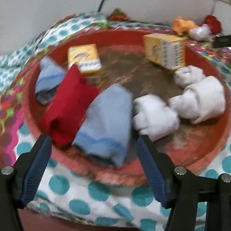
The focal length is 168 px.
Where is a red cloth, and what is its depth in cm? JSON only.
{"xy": [69, 105], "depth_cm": 18.8}
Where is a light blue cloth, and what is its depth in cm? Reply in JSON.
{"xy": [107, 122], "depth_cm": 17.7}
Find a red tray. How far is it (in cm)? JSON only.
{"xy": [220, 143], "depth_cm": 14.2}
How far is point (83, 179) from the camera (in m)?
0.17
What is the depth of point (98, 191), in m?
0.15
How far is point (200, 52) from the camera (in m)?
0.35
